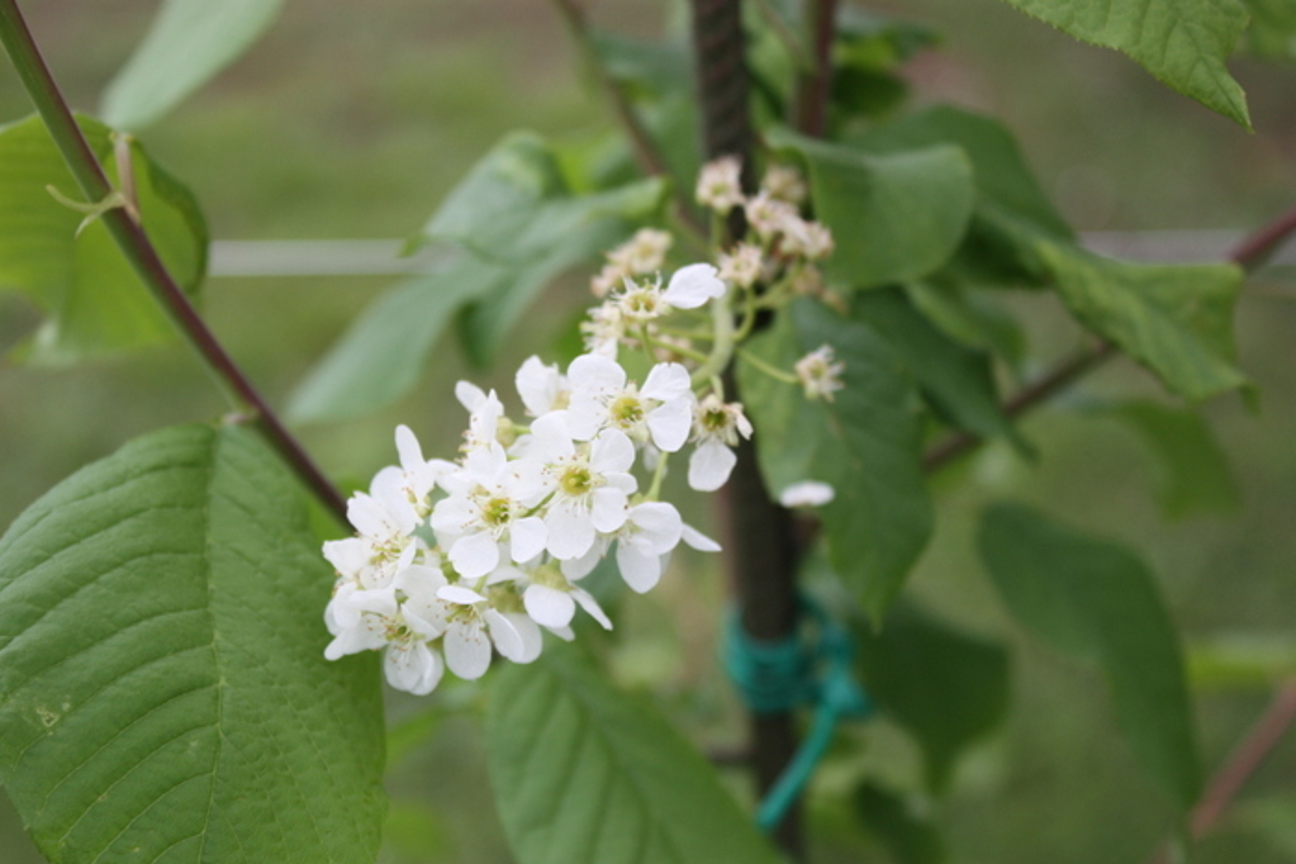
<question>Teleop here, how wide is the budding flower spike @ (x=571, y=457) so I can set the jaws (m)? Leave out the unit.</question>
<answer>0.041</answer>
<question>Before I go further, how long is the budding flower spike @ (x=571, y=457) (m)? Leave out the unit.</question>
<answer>0.100</answer>
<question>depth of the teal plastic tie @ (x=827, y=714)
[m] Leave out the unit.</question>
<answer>0.438</answer>
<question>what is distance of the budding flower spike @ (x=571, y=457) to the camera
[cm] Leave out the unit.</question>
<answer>29.1</answer>
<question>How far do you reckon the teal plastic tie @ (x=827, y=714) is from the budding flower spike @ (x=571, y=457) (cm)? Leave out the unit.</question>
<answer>16.8</answer>
